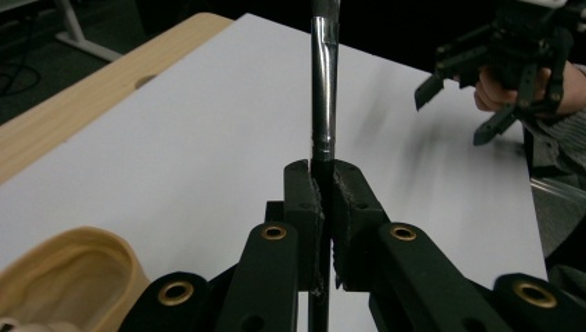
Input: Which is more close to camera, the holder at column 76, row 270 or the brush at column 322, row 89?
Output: the brush
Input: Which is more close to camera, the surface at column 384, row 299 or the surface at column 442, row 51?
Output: the surface at column 384, row 299
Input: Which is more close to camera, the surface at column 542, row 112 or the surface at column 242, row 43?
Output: the surface at column 542, row 112
